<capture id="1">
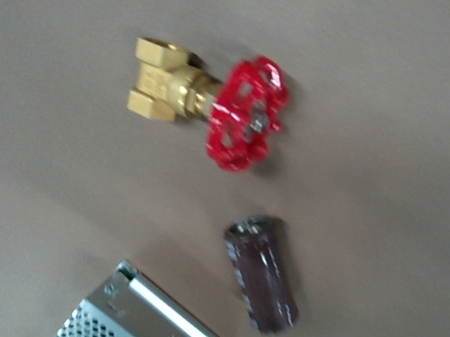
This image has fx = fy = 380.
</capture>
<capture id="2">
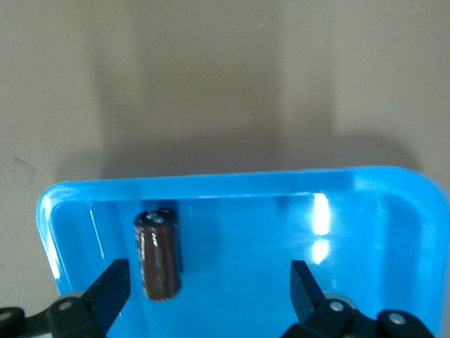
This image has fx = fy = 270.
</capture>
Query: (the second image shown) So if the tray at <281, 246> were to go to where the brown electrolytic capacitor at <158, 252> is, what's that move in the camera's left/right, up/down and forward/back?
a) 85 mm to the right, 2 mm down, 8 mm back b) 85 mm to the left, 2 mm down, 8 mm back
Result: b) 85 mm to the left, 2 mm down, 8 mm back
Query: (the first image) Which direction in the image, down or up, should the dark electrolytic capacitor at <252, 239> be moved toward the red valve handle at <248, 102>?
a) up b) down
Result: a) up
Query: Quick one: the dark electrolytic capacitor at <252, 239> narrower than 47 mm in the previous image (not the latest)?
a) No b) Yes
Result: b) Yes
